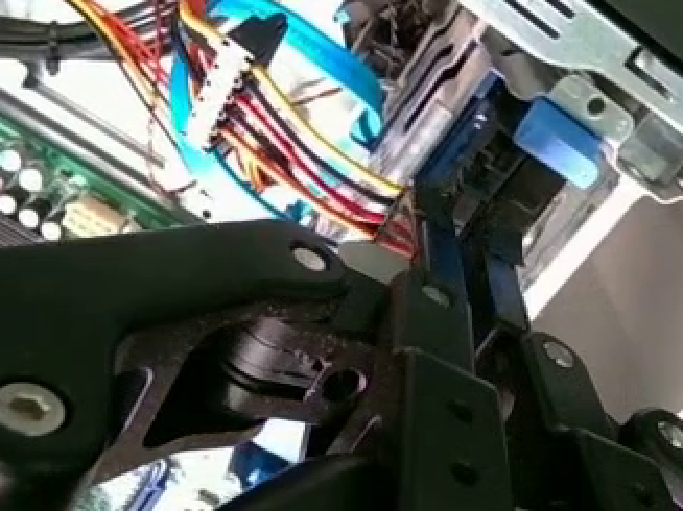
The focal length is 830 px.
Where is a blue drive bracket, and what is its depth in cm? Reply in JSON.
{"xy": [552, 134], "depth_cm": 15.3}
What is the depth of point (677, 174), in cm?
16.7
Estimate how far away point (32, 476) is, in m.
0.065
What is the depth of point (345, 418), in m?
0.113
